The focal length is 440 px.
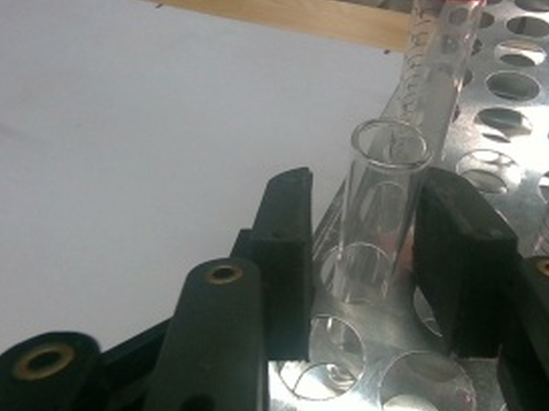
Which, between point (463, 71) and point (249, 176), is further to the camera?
point (249, 176)

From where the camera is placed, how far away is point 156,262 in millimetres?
208

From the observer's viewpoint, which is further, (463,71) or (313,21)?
(313,21)

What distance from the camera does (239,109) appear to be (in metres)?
0.276

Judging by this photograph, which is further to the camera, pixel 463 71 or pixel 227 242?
pixel 227 242

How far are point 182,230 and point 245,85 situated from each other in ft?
0.395

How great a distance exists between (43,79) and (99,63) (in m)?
0.037

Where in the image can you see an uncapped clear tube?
[380,210]

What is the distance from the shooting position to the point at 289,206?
86 mm

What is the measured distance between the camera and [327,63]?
302 millimetres

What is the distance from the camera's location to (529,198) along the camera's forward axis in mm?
105

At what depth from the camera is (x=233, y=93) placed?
0.947 feet

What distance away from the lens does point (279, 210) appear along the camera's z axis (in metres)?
0.085

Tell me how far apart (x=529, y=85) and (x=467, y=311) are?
0.116 meters

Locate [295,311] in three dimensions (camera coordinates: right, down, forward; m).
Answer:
(0.004, 0.018, 0.075)

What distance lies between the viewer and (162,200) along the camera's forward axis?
233mm

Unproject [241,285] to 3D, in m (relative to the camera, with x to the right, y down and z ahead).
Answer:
(-0.005, 0.012, 0.068)

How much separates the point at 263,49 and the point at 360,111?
10.0 centimetres
